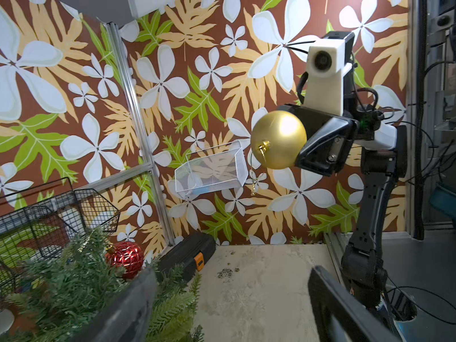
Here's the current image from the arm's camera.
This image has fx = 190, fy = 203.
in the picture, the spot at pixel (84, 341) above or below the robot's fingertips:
below
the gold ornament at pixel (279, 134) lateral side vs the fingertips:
right
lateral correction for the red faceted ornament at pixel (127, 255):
left
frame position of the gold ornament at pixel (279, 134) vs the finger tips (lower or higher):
higher
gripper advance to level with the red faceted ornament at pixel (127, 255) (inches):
5
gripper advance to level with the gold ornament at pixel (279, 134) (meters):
0.11
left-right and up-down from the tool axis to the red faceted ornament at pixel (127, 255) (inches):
left: 6, down: 6
